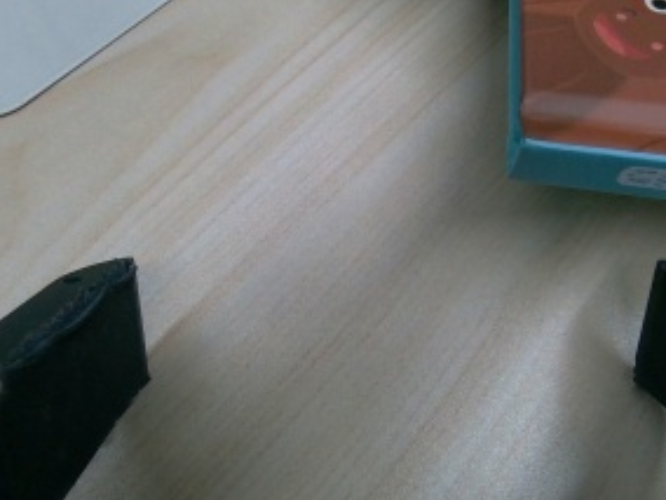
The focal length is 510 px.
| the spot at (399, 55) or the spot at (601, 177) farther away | spot at (399, 55) |
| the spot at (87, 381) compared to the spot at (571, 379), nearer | spot at (87, 381) |
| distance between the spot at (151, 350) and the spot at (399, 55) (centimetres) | 9 |
